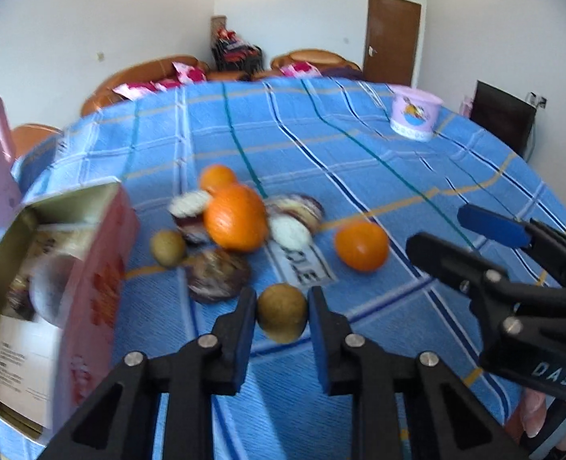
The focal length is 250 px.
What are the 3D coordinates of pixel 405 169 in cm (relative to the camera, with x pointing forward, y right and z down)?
(26.5, 14.8, -7.3)

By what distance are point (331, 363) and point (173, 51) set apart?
12.343ft

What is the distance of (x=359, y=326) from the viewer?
0.441ft

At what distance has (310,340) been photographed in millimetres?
127

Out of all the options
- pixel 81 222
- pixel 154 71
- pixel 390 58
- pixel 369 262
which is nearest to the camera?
pixel 369 262

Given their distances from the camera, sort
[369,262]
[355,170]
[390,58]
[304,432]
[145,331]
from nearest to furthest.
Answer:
[304,432] < [145,331] < [369,262] < [355,170] < [390,58]

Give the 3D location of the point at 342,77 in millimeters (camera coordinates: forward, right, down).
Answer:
(2891, 835, -2132)

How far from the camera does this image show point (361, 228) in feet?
0.516

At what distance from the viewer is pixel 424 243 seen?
0.343 ft

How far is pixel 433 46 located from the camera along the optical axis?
8.117 ft

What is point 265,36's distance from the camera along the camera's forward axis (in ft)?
10.407

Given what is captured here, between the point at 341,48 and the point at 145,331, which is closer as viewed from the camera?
the point at 145,331

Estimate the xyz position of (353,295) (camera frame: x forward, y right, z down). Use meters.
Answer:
(0.151, 0.046, 0.042)

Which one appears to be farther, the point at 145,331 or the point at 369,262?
the point at 369,262

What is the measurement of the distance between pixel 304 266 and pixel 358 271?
38 millimetres

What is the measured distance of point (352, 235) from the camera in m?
0.156

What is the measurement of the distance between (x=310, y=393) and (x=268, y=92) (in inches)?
16.88

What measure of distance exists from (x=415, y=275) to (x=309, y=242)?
0.280 feet

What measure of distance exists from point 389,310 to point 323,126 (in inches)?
12.24

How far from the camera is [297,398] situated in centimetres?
10.3

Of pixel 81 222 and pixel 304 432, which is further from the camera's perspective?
pixel 81 222

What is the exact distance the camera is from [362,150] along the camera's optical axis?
30.1cm

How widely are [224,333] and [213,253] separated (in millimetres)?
68
